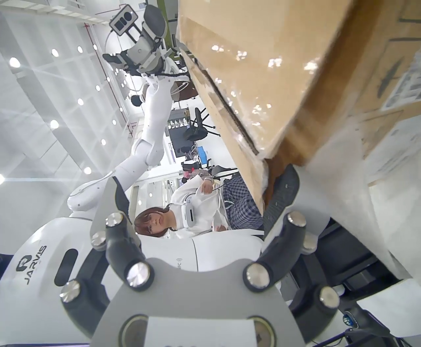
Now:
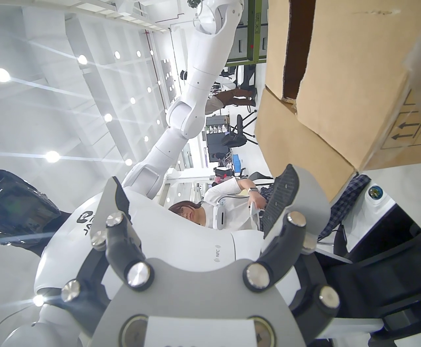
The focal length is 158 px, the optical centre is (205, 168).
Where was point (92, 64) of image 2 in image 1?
[27, 67]
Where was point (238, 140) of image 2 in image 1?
[199, 133]
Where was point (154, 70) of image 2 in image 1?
[100, 66]
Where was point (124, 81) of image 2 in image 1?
[66, 82]
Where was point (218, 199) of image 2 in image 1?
[184, 198]
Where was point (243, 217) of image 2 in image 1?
[211, 211]
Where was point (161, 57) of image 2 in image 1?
[106, 51]
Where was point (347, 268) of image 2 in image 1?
hidden
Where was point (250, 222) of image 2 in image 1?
[218, 215]
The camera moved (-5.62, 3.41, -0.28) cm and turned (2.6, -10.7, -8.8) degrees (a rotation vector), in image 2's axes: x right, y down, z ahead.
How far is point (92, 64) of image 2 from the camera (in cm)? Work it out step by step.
Same point in image 1: (27, 67)
Lens distortion: too large to triangulate
Estimated depth ≈ 417.7 cm
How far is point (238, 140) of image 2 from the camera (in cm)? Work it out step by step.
Same point in image 1: (199, 133)
Lens distortion: small
With the camera's turn undone = (199, 133) rotated by (-2.6, 10.7, 8.8) degrees = (233, 142)
Shift in x = 233 - 238 = -5 px, too small to triangulate
Estimated depth ≈ 305.0 cm
